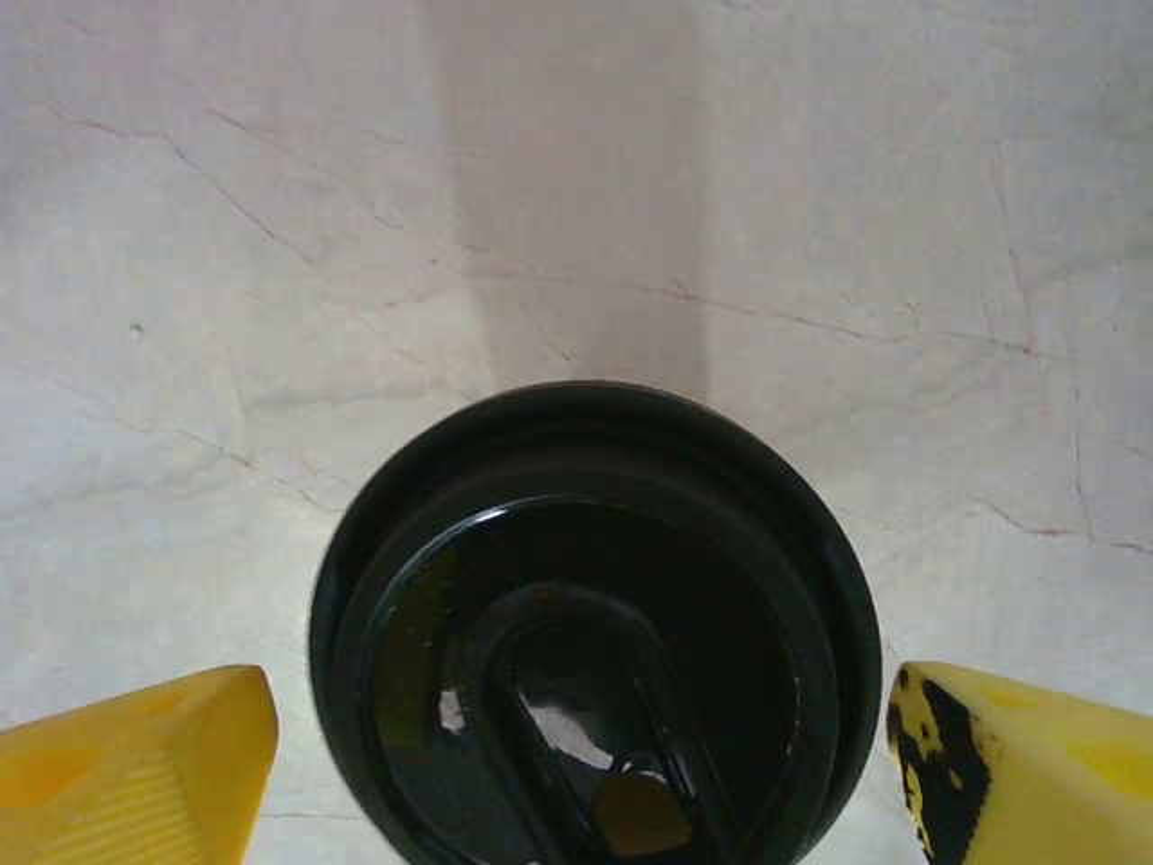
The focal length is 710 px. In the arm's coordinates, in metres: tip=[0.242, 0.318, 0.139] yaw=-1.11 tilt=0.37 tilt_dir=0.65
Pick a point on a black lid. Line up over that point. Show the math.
Black lid: pixel (595, 631)
Where the gripper would land: (582, 682)
Error right in the image ≈ 0.003 m
Error up in the image ≈ 0.008 m
Image right, in the arm's axes = (cos(yaw), sin(yaw)) = (cos(-1.11), sin(-1.11)) = (0.445, -0.896)
Image up, in the arm's axes = (-sin(yaw), cos(yaw)) = (0.896, 0.445)
Move = error right × image right + error up × image up = 0.003 × (0.445, -0.896) + 0.008 × (0.896, 0.445) = (0.009, 0.001) m
Goal = tip + move = (0.242, 0.318) + (0.009, 0.001) = (0.251, 0.319) m
Distance to move = √(0.009² + 0.001²) = 0.009 m
Already lined up (within 0.02 m)? 0.009 < 0.02, so yes
